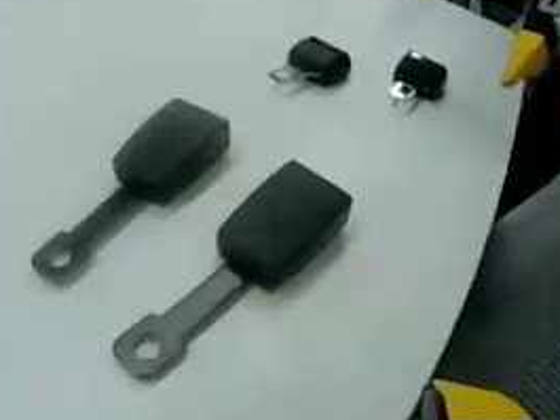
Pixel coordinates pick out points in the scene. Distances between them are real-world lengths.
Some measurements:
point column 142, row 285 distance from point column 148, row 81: 203 mm
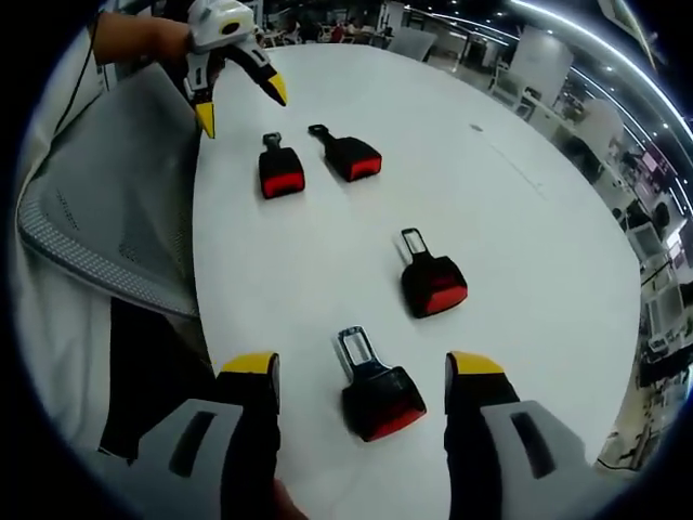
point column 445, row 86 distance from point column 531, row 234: 828 mm
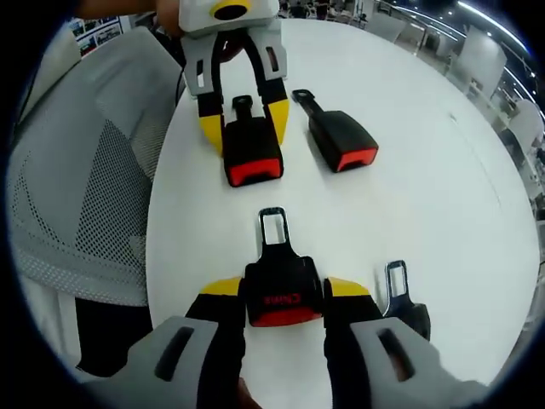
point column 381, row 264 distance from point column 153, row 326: 210 mm
